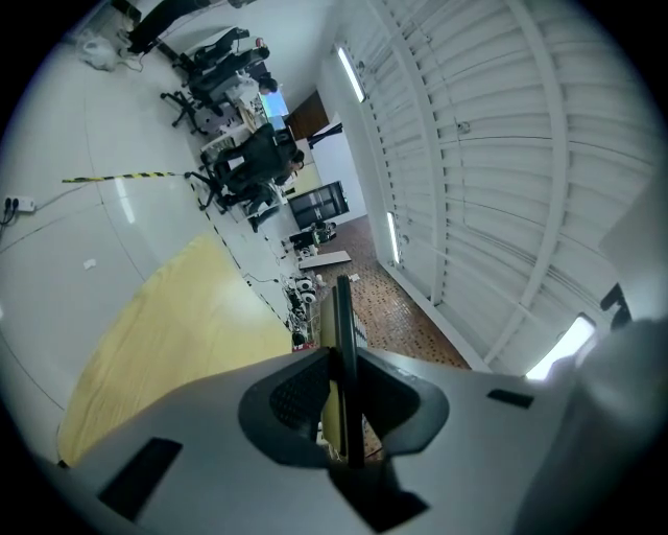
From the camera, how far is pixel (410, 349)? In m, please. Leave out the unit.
2.36
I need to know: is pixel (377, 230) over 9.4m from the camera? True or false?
False.
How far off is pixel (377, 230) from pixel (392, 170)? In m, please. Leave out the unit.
1.62
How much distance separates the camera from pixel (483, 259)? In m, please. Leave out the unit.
1.60
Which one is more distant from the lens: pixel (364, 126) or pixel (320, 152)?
pixel (320, 152)
